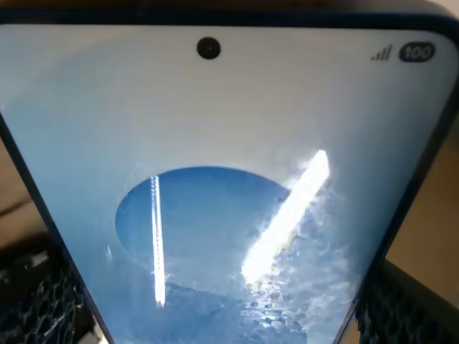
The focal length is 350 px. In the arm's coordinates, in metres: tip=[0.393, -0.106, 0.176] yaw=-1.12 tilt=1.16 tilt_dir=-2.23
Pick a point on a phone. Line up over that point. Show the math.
Phone: pixel (229, 170)
Spot straight below the gripper: (217, 273)
Offset right in the image ≈ 0.020 m
Offset up in the image ≈ 0.034 m
Image right, in the arm's axes = (cos(yaw), sin(yaw)) = (cos(-1.12), sin(-1.12)) = (0.436, -0.900)
Image up, in the arm's axes = (-sin(yaw), cos(yaw)) = (0.900, 0.436)
Move = offset right × image right + offset up × image up = 0.020 × (0.436, -0.900) + 0.034 × (0.900, 0.436) = (0.039, -0.003) m
Target = tip + move = (0.393, -0.106) + (0.039, -0.003) = (0.432, -0.109) m
Distance to move = √(0.039² + (-0.003)²) = 0.039 m
Lined up already (within 0.02 m)? 0.039 ≥ 0.02, so no
